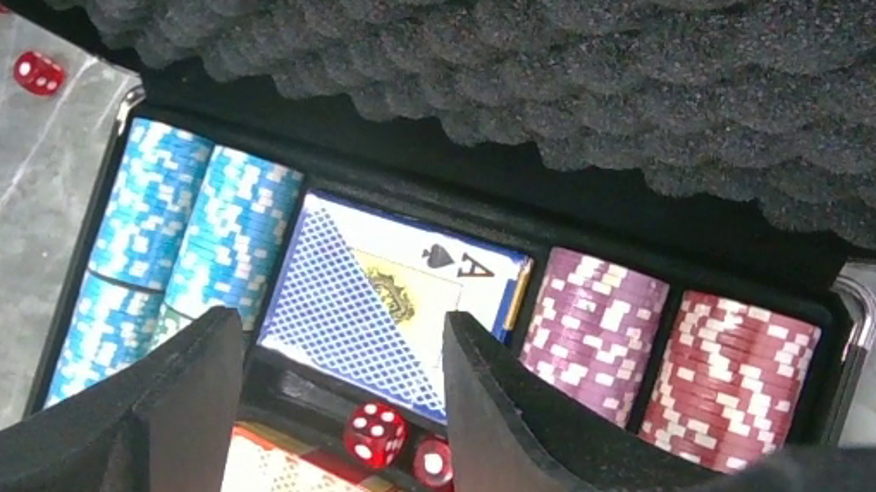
Set the gripper width for the red die at <376, 432>: how wide is it? Give it in cm.
2.2 centimetres.

The red die at <376, 432> — depth?
a. 19.5 centimetres
b. 27.5 centimetres
b.

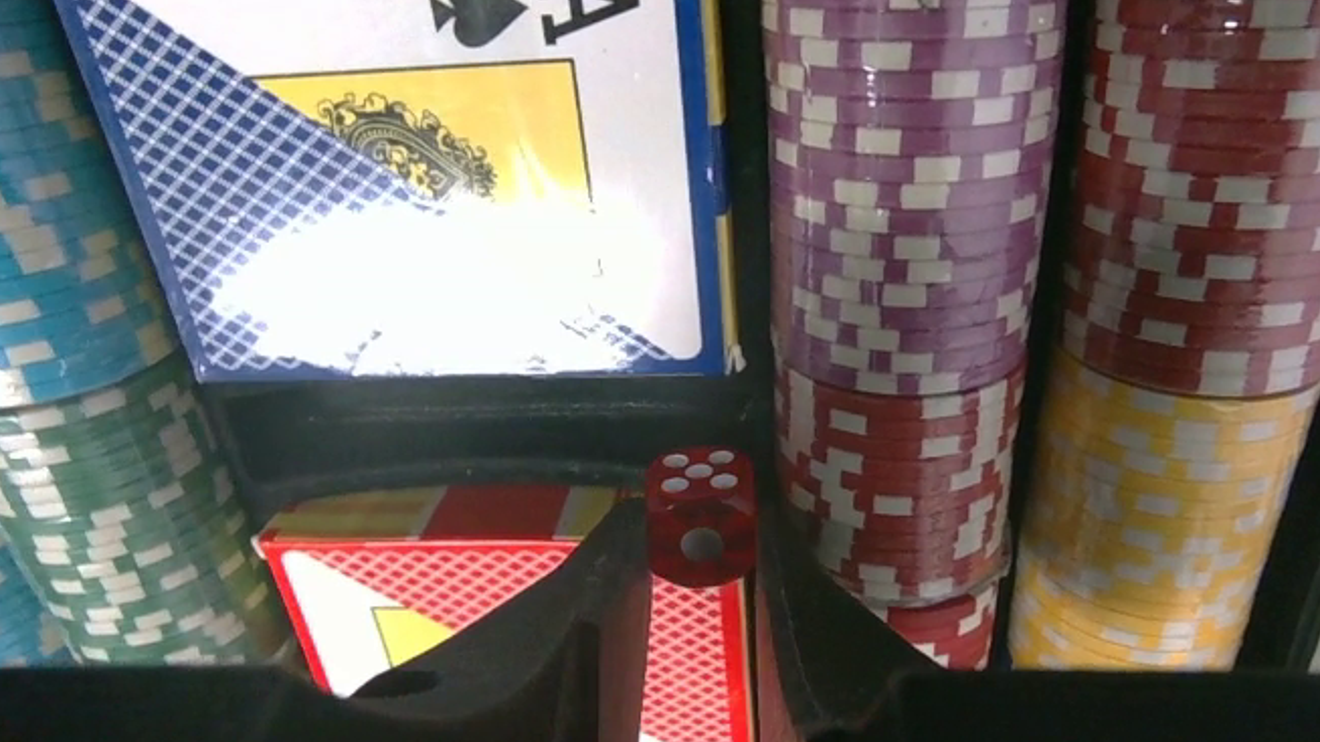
The red die — depth?
a. 14.0 centimetres
b. 23.9 centimetres
a.

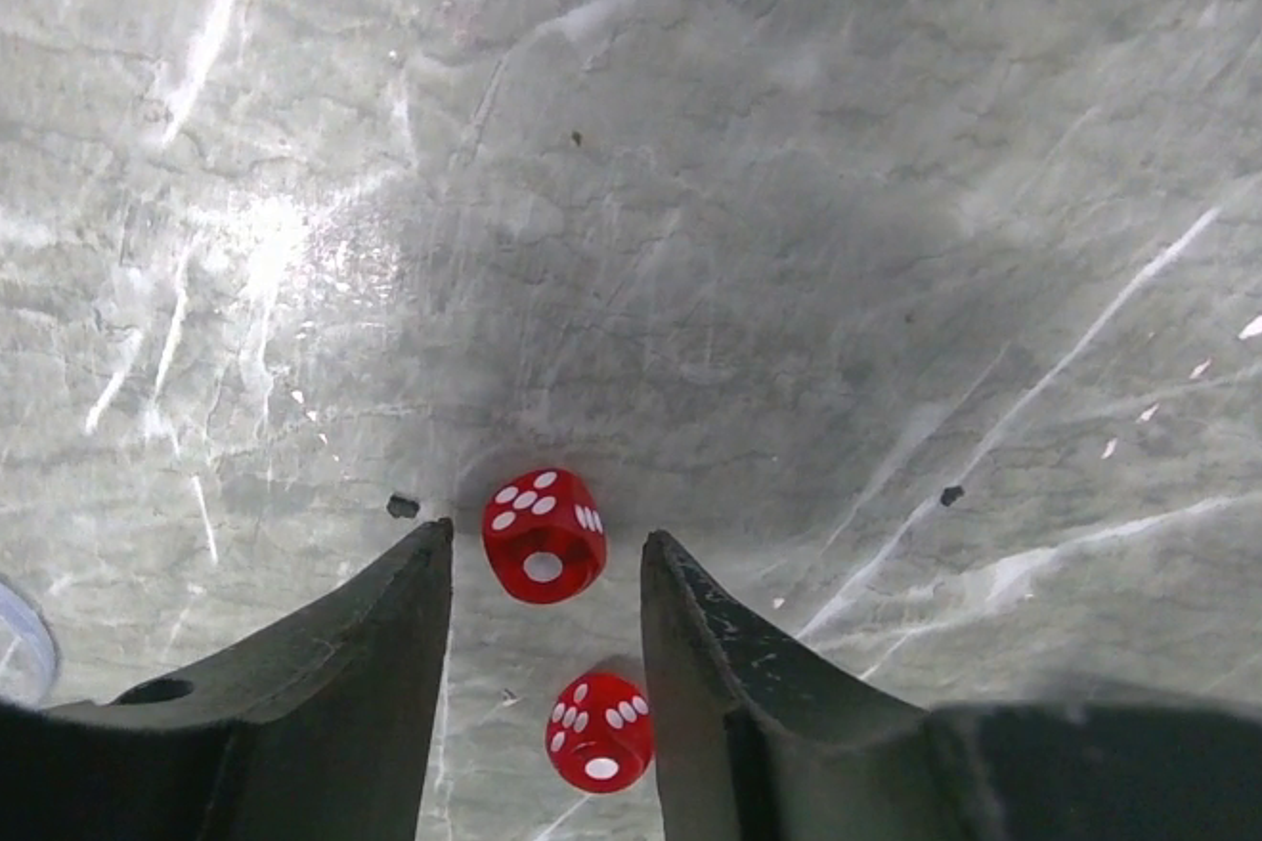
The red die at <538, 524> — depth?
a. 33.6 centimetres
b. 21.8 centimetres
c. 14.2 centimetres
c.

